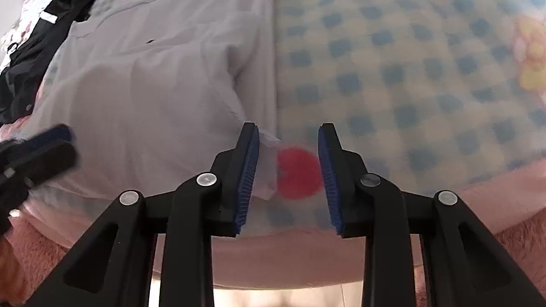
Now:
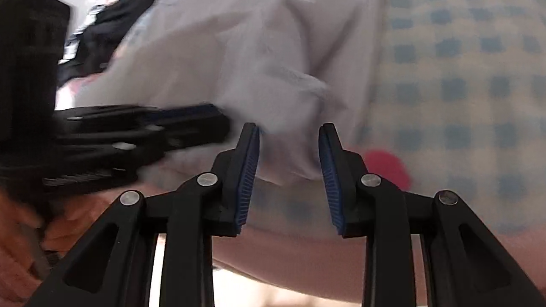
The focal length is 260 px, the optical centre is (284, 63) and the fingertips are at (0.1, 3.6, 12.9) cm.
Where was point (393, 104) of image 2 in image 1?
[296, 106]
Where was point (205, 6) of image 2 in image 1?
[114, 36]
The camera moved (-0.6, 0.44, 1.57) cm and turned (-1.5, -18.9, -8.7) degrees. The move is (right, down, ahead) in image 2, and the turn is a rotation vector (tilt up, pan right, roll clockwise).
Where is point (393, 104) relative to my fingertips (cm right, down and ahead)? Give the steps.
In image 1: (296, 106)
Lens distortion: too large to triangulate
Depth by eye: about 14.0 cm
Right of the camera: about 6.3 cm
Down from the camera: about 2.4 cm
From the fingertips = (right, down, depth) - fingertips = (6.3, 2.4, 14.0) - (0.1, 3.6, 12.9) = (6.2, -1.2, 1.1) cm
Is that point where the fingertips would close? no
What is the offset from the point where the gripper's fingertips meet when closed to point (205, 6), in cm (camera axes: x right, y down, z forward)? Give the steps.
In image 1: (114, 36)
Lens distortion: too large to triangulate
Depth by eye: about 32.1 cm
Right of the camera: about -10.3 cm
Down from the camera: about -7.4 cm
From the fingertips = (right, down, depth) - fingertips = (-10.3, -7.4, 32.1) - (0.1, 3.6, 12.9) = (-10.4, -11.0, 19.2) cm
Is that point where the fingertips would close? no
